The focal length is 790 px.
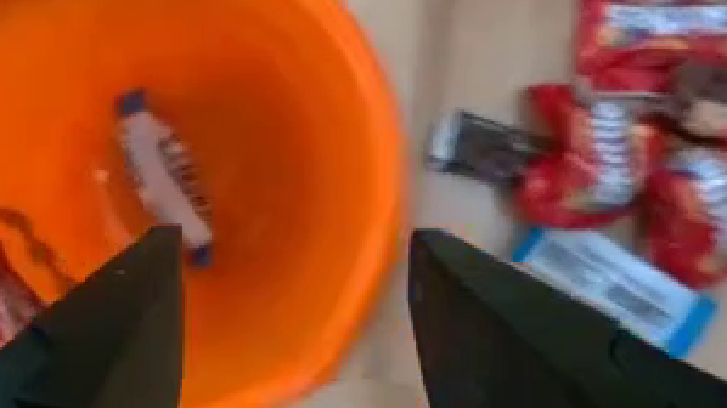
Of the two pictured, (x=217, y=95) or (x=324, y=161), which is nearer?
(x=324, y=161)

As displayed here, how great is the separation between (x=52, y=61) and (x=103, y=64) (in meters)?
0.028

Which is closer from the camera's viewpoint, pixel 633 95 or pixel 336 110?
pixel 336 110

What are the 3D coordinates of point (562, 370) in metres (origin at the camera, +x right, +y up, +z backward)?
(0.017, -0.014, -0.073)

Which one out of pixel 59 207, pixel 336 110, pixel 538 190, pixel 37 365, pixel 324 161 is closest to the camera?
pixel 37 365

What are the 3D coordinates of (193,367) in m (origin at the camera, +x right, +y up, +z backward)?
(-0.060, -0.057, -0.274)

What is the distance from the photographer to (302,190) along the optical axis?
1.097 ft

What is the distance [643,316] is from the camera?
383 millimetres

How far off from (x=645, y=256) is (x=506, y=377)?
12.81 inches

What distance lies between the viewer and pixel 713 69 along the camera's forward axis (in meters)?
0.380

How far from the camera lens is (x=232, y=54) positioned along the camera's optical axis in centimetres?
31.9

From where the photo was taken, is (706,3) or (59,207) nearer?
(59,207)

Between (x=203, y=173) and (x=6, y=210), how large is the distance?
9.4 cm

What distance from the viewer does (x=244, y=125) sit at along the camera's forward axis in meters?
0.355

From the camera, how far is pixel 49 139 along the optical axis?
0.315 meters

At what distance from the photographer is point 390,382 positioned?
387 millimetres

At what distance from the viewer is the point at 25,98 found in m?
0.287

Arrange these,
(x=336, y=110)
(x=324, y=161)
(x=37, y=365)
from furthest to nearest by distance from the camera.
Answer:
(x=324, y=161)
(x=336, y=110)
(x=37, y=365)

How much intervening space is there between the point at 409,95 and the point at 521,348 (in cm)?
31.2

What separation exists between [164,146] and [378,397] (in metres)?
0.154

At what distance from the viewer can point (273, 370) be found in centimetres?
24.7

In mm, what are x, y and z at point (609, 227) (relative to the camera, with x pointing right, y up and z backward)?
(109, -9, -386)

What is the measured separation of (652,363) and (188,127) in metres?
0.305
